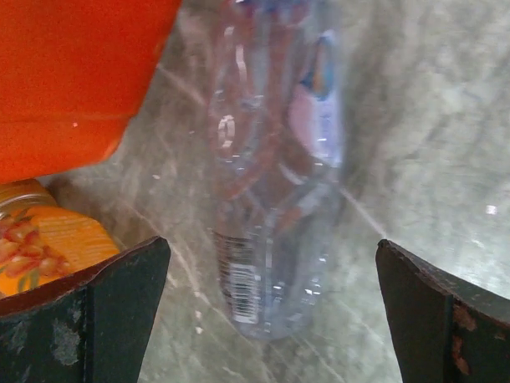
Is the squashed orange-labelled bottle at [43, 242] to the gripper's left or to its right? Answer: left
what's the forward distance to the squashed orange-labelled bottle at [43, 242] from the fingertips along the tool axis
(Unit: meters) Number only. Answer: 0.016
